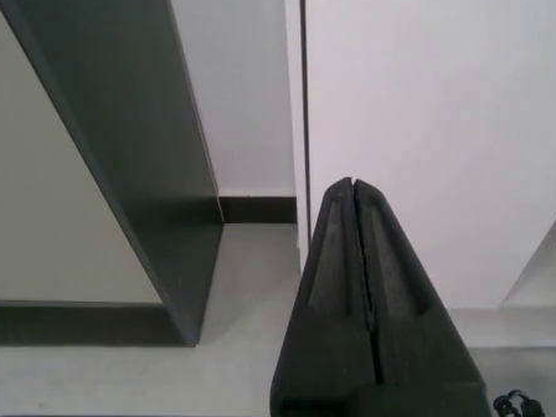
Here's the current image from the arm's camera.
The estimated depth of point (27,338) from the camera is 674 millimeters.
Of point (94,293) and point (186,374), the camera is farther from point (186,374).
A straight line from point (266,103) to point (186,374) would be 424 millimeters long.
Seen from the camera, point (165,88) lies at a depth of 514 millimeters.
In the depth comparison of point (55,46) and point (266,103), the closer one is point (55,46).
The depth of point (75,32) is 337 millimeters.
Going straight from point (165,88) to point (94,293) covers 269 millimeters.
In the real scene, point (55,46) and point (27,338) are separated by 531 millimeters, point to point.
